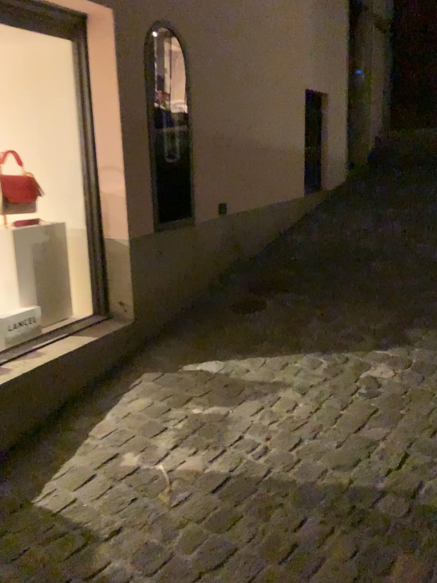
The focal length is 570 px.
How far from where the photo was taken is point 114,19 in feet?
8.47

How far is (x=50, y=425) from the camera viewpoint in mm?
2304

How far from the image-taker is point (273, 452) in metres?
2.02

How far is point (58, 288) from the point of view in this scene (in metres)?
2.86

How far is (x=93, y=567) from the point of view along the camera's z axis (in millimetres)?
1616

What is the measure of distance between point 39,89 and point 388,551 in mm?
2572

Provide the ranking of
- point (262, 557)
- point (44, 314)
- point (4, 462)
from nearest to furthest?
1. point (262, 557)
2. point (4, 462)
3. point (44, 314)

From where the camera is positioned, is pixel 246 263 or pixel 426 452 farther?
pixel 246 263

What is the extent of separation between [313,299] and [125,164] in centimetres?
131

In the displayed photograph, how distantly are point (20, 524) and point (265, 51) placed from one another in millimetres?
3618

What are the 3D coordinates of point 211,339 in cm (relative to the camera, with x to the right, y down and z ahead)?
(-4, 24, 293)

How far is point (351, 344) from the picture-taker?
2.72 metres

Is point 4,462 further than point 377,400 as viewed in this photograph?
No

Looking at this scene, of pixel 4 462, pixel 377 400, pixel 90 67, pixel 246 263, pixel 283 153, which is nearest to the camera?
pixel 4 462

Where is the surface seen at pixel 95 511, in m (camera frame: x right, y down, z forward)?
(-0.39, 0.69, 1.82)

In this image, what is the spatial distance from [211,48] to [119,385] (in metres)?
2.15

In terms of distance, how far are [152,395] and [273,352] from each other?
629 millimetres

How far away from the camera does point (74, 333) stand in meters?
2.71

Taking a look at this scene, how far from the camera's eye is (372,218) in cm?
482

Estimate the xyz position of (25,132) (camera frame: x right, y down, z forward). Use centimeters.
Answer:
(-102, -84, 297)

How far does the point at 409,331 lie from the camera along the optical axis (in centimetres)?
277

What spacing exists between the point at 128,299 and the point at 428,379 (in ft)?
4.88

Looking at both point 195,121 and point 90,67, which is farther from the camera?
point 195,121
